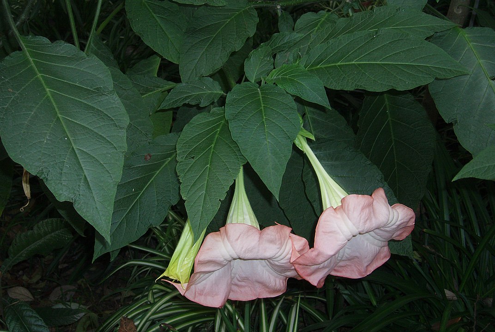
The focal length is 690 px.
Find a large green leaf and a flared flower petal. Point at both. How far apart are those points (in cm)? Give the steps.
Large green leaf: at (378, 62), depth ≈ 85.2 cm
Flared flower petal: at (242, 264), depth ≈ 86.9 cm
Offset in the image plane ≈ 30.5 cm
Depth offset = 86.9 - 85.2 = 1.7 cm
Total distance = √(offset in the image plane² + depth offset²) = √(30.5² + 1.7²) = 30.5 cm
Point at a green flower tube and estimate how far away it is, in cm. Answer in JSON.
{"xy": [322, 176], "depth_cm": 89.9}
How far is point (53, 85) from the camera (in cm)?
78.7
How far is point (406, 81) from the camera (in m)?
0.831
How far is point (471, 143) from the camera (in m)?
0.899
